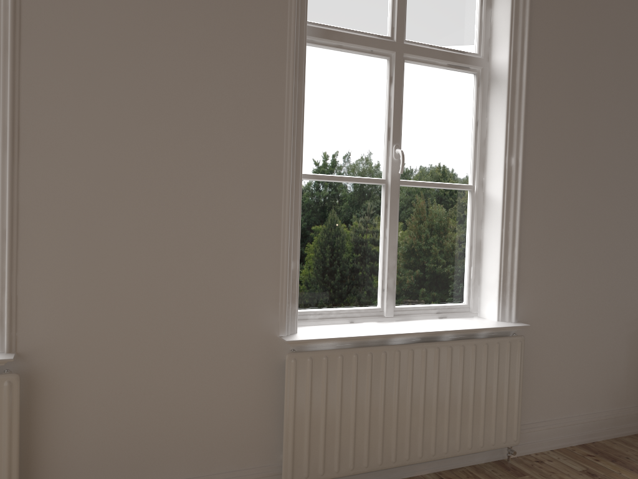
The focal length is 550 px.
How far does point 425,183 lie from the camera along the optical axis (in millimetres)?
2688

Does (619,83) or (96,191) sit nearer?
(96,191)

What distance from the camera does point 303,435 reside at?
2.19m

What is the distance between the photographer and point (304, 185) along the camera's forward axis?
2451 mm

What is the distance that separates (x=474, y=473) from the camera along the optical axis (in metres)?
2.54

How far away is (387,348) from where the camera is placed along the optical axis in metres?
2.33

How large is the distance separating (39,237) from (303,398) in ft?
3.70

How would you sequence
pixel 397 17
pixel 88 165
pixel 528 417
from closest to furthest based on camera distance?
pixel 88 165
pixel 397 17
pixel 528 417

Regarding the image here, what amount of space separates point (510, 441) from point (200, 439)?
148 cm

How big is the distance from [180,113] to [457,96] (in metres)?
1.43

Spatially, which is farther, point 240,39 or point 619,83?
point 619,83

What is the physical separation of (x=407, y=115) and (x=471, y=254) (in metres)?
0.78

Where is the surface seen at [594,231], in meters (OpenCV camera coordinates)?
(1.45, -0.04, 2.91)

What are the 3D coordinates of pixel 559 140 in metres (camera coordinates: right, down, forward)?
(1.21, -0.50, 2.78)

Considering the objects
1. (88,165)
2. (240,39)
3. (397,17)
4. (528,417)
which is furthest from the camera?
(528,417)

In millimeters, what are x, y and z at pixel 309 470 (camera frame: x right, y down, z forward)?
(-39, 922, 2206)

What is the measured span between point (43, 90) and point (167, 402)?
117 centimetres

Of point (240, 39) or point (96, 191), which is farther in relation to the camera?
point (240, 39)

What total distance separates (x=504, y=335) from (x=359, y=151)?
112 centimetres

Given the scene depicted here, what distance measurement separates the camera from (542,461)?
2.69 m

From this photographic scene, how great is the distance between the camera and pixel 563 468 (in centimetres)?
262

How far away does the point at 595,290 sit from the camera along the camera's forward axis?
293cm

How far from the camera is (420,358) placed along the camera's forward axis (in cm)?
240
